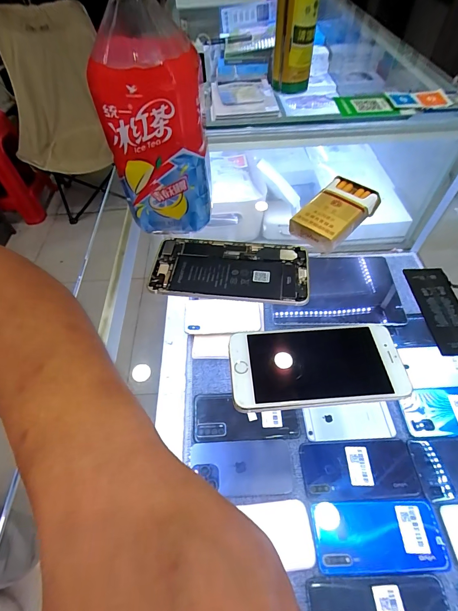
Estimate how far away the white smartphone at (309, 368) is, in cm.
25.5
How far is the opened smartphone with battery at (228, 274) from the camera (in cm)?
32.5
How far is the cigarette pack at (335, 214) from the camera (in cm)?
35.1
